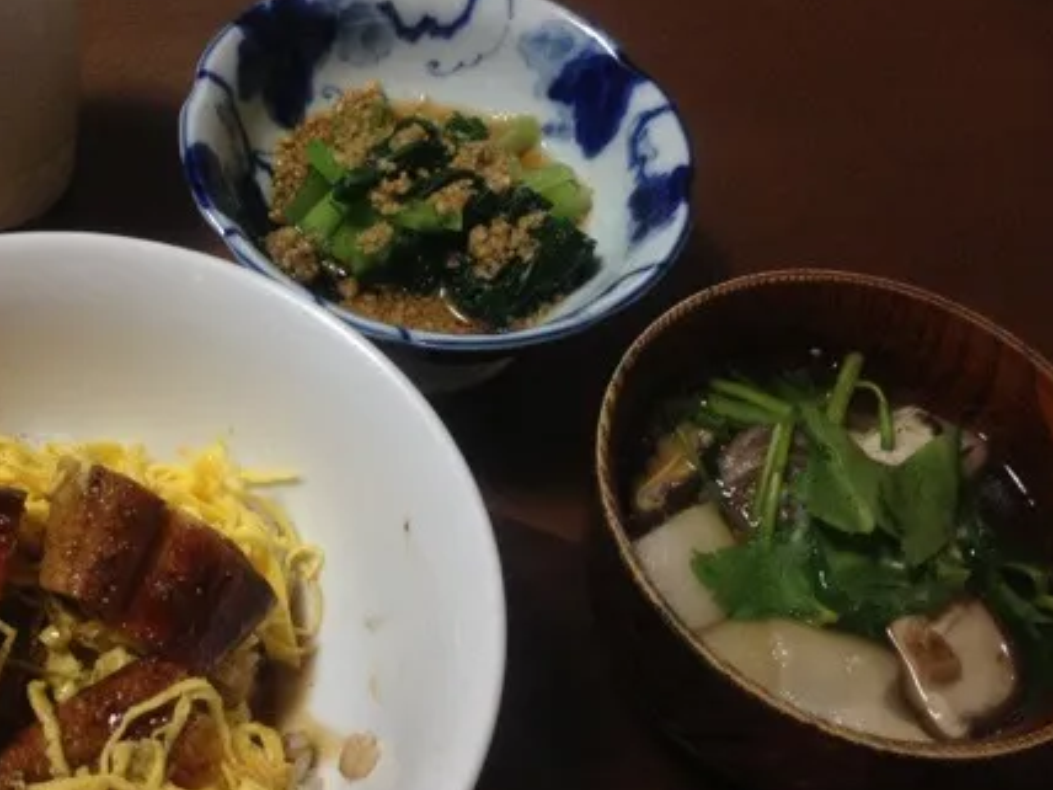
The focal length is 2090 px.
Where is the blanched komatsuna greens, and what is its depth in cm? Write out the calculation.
Position in the image: (429, 212)
Endpoints: (274, 178), (594, 247)
Span in the image = √((594 - 274)² + (247 - 178)²) = 327 px
Physical span ≈ 7.8 cm
Distance = focal length × physical span / span in the image = 2090 × 7.8 / 327 = 49.9 cm
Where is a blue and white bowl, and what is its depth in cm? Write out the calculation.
Position in the image: (451, 72)
Endpoints: (200, 62), (687, 185)
Span in the image = √((687 - 200)² + (185 - 62)²) = 502 px
Physical span ≈ 12.6 cm
Distance = focal length × physical span / span in the image = 2090 × 12.6 / 502 = 52.5 cm
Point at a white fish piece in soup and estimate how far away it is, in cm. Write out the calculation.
Position in the image: (820, 673)
Endpoints: (712, 628), (928, 734)
Span in the image = √((928 - 712)² + (734 - 628)²) = 241 px
Physical span ≈ 4.8 cm
Distance = focal length × physical span / span in the image = 2090 × 4.8 / 241 = 41.6 cm
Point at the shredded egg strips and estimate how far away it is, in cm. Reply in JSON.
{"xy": [119, 771], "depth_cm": 38.1}
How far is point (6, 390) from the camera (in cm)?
44.6
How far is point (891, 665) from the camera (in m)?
0.42
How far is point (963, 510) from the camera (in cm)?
43.6
